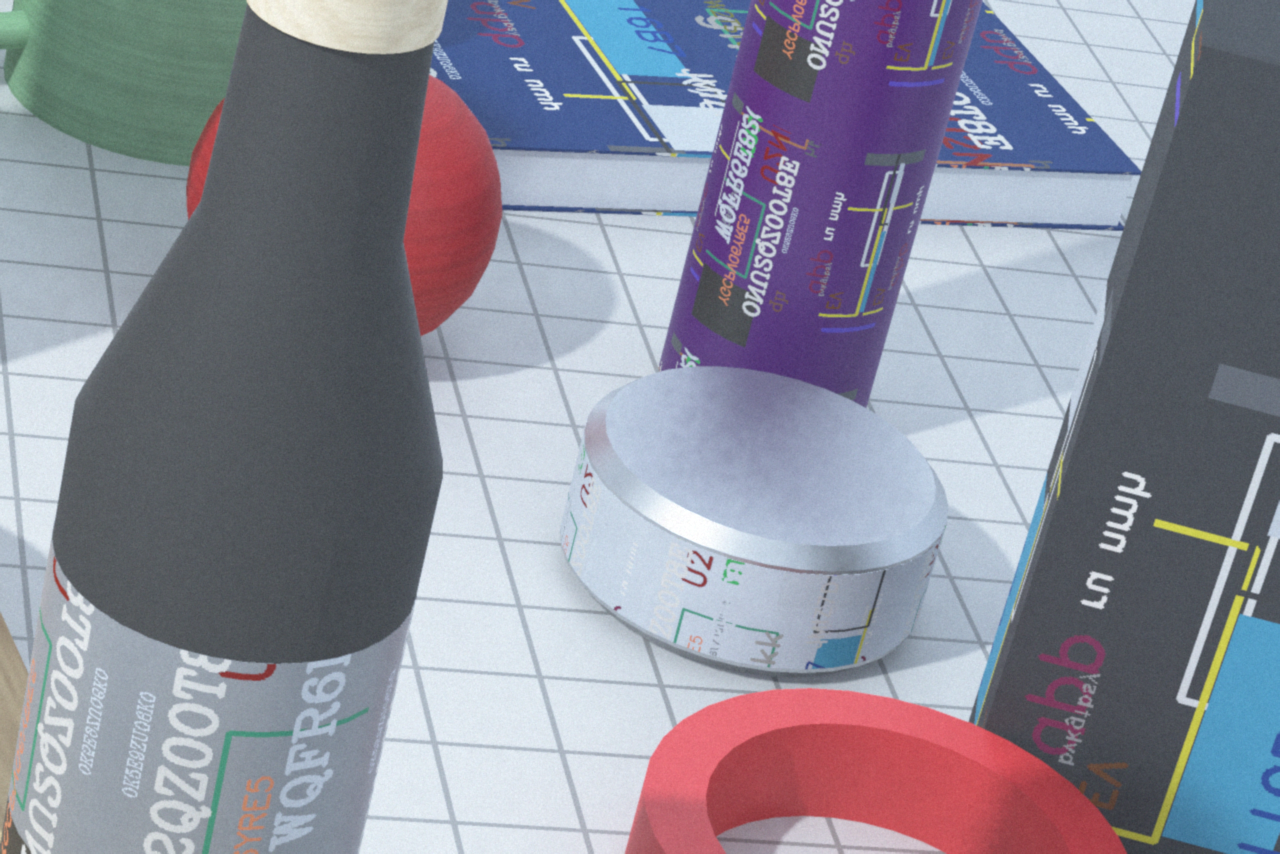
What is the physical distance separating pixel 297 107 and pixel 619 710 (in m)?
0.279

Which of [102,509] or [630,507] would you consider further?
[630,507]

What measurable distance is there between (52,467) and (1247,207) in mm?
281

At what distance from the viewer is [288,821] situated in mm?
608

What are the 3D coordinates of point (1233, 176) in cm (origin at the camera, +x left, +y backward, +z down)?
(-11.5, -72.6, -4.8)

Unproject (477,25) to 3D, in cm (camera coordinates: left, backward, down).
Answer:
(4.6, -106.4, -11.4)

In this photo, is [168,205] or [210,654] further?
[168,205]

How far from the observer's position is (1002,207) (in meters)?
1.069

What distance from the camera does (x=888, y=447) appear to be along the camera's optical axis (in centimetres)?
86.6

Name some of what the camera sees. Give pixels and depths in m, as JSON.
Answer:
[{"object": "can", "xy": [753, 521], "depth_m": 0.823}]

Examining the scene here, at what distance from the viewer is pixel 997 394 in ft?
3.214

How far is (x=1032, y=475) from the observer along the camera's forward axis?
37.21 inches

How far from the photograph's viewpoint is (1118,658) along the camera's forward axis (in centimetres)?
77.9

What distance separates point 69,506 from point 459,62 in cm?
46.1

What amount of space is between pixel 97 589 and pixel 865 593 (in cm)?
27.4

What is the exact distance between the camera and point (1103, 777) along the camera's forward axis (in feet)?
2.600

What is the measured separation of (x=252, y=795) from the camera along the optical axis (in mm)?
601

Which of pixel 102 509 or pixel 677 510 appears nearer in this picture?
pixel 102 509
